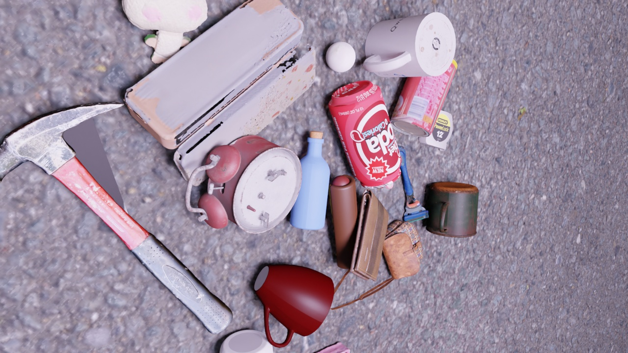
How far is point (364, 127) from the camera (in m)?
0.60
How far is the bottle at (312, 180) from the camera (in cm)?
61.2
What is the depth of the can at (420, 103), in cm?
69.9
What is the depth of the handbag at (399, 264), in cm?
72.7
